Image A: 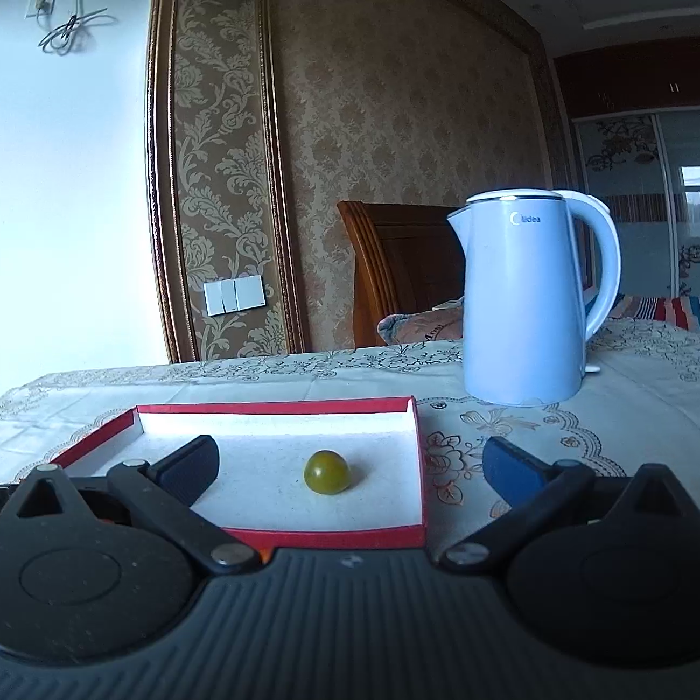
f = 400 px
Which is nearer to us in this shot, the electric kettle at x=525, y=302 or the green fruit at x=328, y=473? the green fruit
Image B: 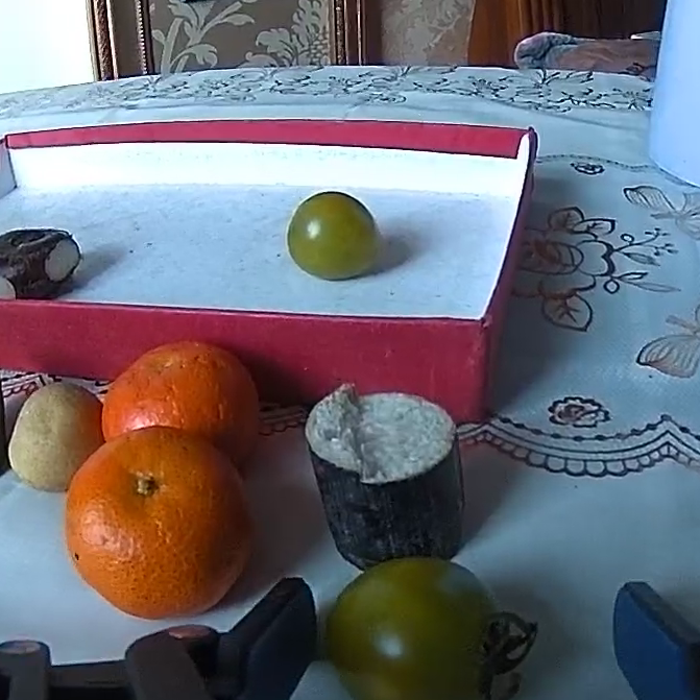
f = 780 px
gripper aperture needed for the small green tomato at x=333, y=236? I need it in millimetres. 35 mm
